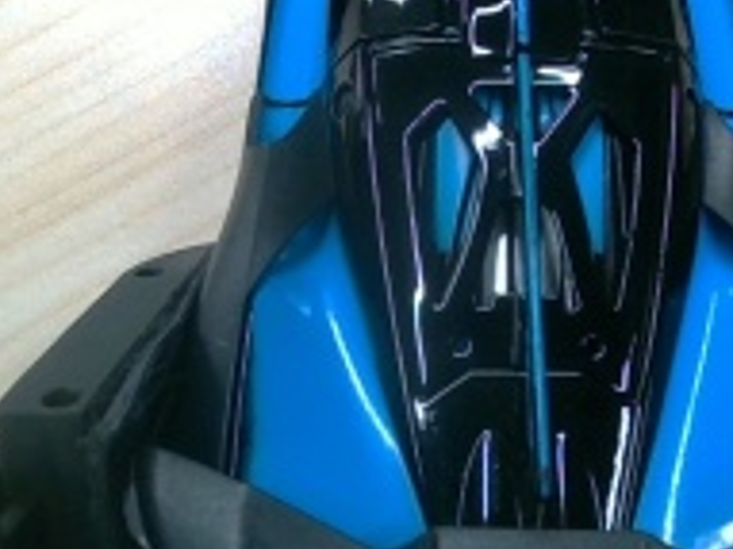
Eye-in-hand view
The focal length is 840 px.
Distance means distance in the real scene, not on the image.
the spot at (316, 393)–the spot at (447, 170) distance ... 2.3 cm
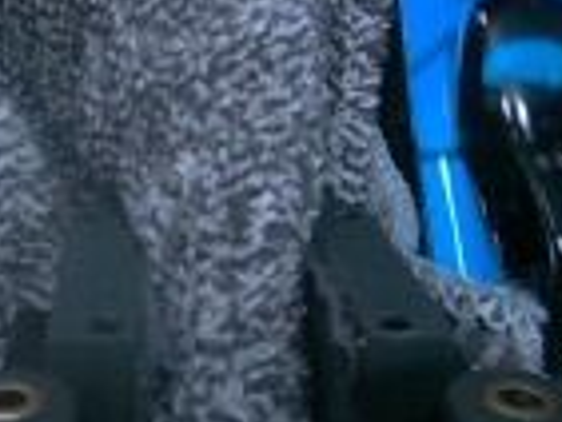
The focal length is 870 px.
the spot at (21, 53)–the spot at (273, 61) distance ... 2.8 cm
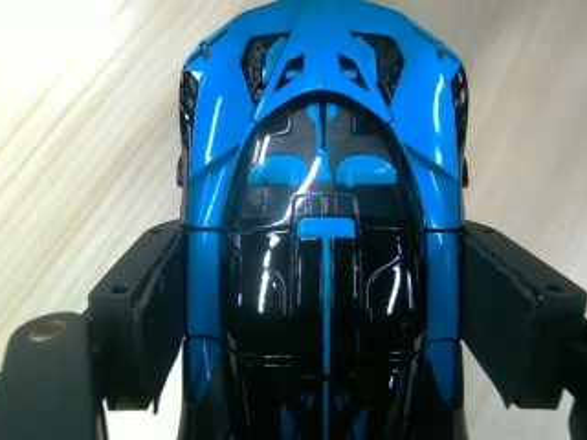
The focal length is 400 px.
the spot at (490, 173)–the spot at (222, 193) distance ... 12.9 cm
